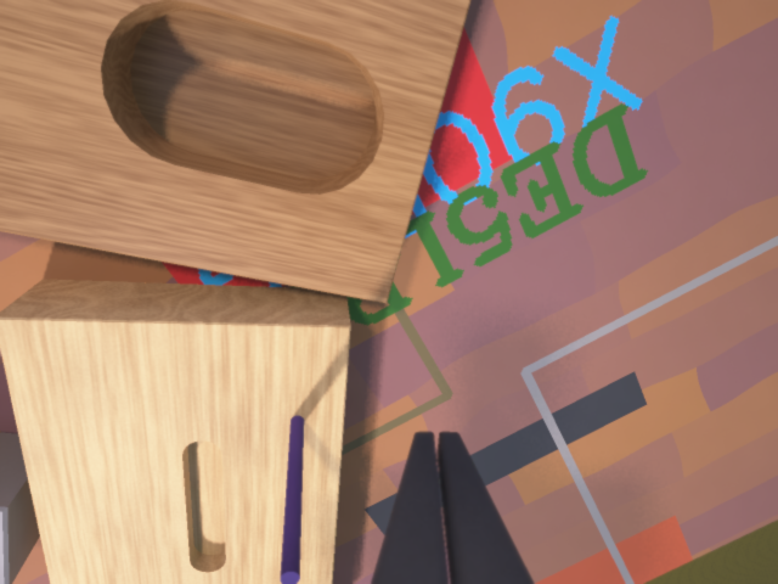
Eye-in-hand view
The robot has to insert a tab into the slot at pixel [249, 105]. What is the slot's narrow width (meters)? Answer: 0.038 meters
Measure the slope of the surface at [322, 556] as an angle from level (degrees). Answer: 0°
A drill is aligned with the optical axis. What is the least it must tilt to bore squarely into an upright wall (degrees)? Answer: 66°
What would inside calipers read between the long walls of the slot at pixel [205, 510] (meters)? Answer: 0.012 meters
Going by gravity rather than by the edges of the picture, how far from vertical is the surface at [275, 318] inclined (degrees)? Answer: 1°
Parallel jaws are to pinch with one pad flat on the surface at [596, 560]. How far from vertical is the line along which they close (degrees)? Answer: 0°
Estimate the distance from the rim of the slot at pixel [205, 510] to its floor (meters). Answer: 0.007 meters
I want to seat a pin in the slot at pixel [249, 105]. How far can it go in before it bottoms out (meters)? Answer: 0.022 meters
